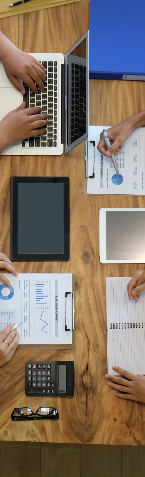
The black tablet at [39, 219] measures 0.18 m across.
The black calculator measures 0.11 m across.
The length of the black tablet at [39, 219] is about 0.25 m.
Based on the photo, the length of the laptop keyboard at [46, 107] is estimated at 0.27 m.
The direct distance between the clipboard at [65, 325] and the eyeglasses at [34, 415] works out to 0.28 m.
